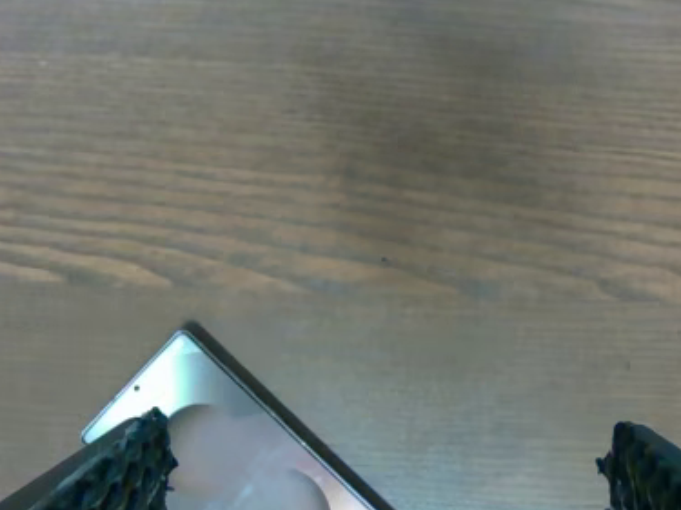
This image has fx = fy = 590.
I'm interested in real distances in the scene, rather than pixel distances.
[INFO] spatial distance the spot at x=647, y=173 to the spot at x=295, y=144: 210 mm
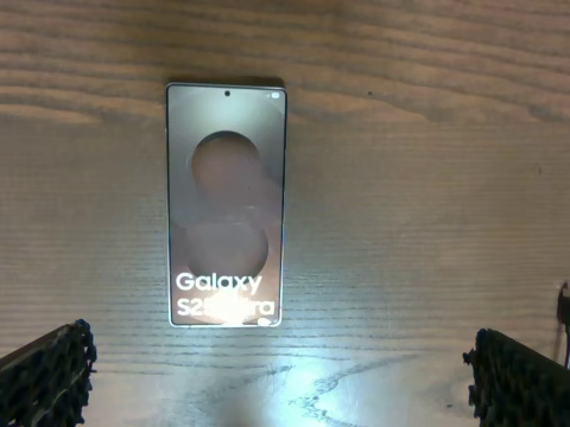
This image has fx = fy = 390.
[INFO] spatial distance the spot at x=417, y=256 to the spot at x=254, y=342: 138 mm
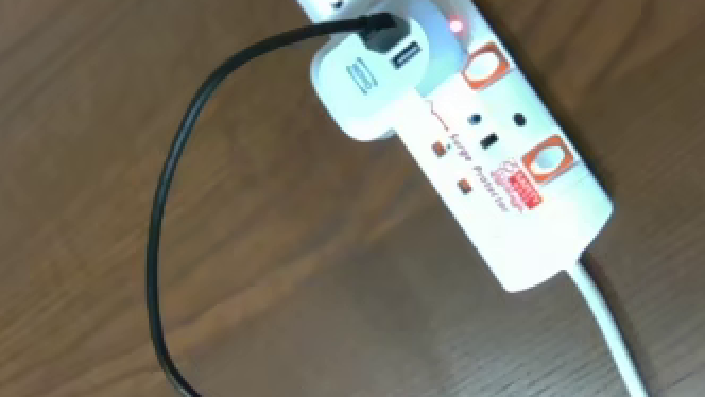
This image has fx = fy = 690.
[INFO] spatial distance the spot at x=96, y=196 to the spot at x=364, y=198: 178 mm
